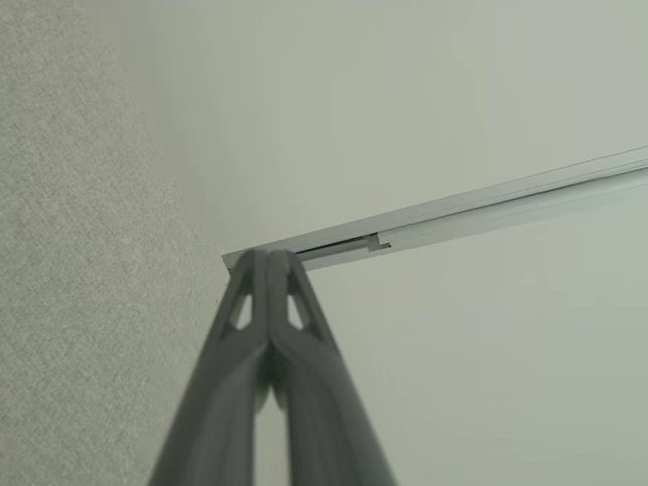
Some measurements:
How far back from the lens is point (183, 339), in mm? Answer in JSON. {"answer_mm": 319}
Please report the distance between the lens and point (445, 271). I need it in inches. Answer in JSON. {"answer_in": 31}
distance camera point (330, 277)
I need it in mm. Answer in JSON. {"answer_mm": 799}
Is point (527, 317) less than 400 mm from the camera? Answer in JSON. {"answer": false}
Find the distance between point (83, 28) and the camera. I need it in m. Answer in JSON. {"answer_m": 0.31}
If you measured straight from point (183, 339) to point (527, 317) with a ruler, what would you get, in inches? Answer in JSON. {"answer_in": 25}
